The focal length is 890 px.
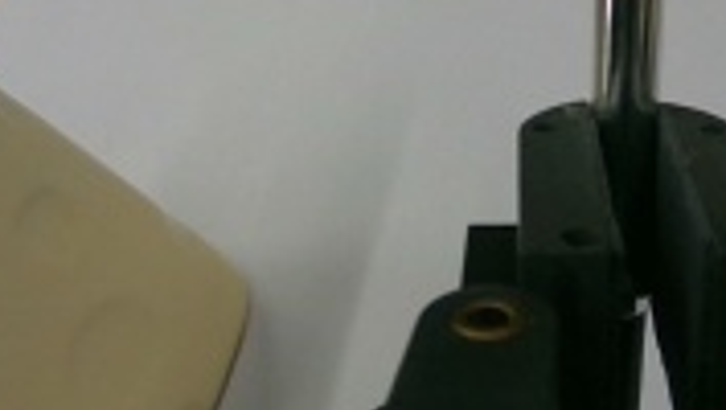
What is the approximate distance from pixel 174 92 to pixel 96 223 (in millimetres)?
136

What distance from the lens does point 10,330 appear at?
20.2 centimetres

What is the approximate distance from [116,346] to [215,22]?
16.9 centimetres

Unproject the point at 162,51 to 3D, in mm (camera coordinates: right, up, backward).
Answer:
(-76, 61, -365)

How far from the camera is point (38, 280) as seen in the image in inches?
8.15

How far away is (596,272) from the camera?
0.242ft

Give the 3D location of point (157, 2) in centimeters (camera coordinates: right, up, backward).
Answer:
(-8.2, 8.4, -38.5)

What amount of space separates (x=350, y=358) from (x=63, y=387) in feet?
0.230

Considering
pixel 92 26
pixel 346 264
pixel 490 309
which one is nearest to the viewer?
pixel 490 309

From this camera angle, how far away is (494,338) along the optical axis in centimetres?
6.9

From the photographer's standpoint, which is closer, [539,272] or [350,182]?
[539,272]

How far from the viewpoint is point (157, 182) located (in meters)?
0.324

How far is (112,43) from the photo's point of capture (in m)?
0.383

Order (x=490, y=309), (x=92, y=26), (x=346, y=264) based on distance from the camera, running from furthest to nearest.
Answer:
(x=92, y=26) → (x=346, y=264) → (x=490, y=309)

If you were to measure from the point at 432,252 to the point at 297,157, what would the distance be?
6.7cm

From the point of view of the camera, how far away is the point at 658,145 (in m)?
0.093

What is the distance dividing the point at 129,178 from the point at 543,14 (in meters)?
0.155

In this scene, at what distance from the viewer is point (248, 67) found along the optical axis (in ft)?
1.097

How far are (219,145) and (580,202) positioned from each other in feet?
0.817

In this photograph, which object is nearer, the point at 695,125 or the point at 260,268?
the point at 695,125

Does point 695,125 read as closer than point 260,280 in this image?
Yes

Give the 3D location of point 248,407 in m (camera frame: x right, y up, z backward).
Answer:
(-0.029, -0.054, -0.258)

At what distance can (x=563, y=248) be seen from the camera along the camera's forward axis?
0.075 meters
